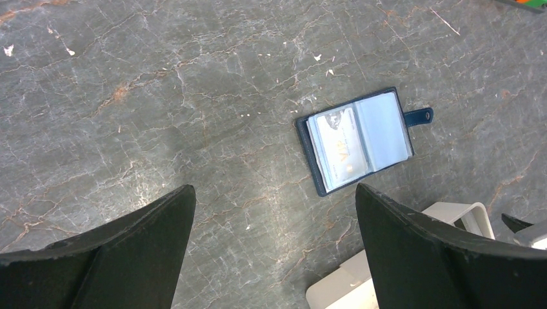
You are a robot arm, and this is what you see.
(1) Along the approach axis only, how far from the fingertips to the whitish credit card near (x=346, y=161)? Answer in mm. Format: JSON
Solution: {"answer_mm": 140}
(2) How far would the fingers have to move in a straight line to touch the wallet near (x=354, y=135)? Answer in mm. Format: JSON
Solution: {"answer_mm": 237}
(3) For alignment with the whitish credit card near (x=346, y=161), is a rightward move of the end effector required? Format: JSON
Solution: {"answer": true}
